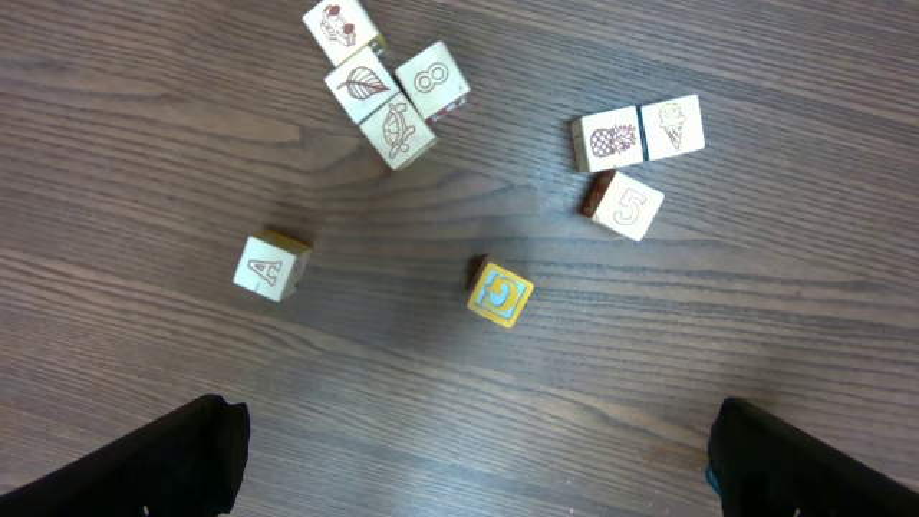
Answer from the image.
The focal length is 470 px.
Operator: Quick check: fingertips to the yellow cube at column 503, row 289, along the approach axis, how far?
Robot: approx. 0.160 meters
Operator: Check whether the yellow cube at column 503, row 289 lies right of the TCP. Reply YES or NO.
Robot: YES
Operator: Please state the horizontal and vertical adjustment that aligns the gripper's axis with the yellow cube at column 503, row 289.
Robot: right 0.024 meters and down 0.059 meters
